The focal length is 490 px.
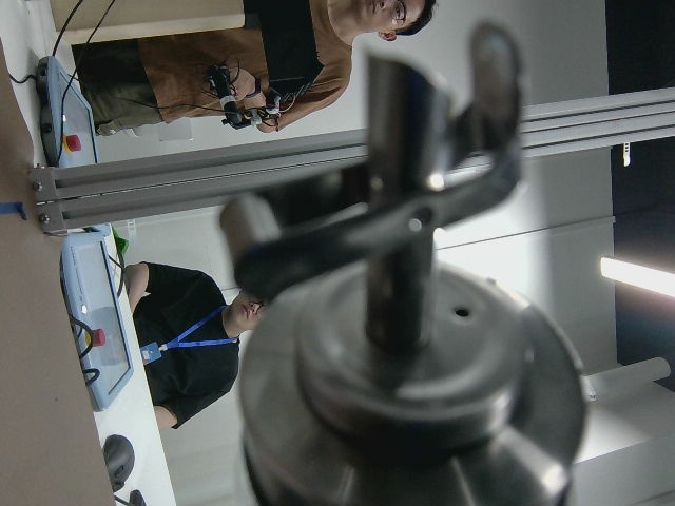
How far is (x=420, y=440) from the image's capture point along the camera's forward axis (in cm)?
12.2

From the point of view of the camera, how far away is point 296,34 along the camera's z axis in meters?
1.164

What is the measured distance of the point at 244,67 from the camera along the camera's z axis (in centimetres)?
140.5

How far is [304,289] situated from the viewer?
0.158 meters

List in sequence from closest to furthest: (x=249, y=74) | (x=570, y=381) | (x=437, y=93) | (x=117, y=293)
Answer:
(x=437, y=93)
(x=570, y=381)
(x=117, y=293)
(x=249, y=74)

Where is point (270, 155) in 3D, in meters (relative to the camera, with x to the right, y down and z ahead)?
(-0.074, -0.104, 0.526)

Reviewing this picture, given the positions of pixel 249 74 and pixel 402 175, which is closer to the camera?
pixel 402 175

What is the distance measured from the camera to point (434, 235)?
129 millimetres

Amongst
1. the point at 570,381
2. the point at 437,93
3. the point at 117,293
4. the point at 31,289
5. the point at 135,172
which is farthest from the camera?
the point at 117,293

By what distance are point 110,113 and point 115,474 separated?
102.5 cm

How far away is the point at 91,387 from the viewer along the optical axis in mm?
781

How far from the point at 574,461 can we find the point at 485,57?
0.366ft

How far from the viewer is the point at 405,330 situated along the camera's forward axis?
136 millimetres

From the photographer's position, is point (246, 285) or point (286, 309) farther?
point (286, 309)

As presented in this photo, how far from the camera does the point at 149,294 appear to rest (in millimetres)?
1728

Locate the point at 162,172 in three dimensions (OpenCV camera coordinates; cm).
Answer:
(-18.1, -8.2, 50.3)

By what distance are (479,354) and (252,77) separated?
137.6cm

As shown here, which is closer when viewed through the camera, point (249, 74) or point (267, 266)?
point (267, 266)

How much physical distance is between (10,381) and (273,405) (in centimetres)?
36.1

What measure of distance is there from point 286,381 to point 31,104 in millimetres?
881

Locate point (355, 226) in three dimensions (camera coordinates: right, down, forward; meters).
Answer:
(0.004, -0.006, 0.123)

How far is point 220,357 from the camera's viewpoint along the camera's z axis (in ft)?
5.886

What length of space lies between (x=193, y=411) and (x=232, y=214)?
1.775 metres
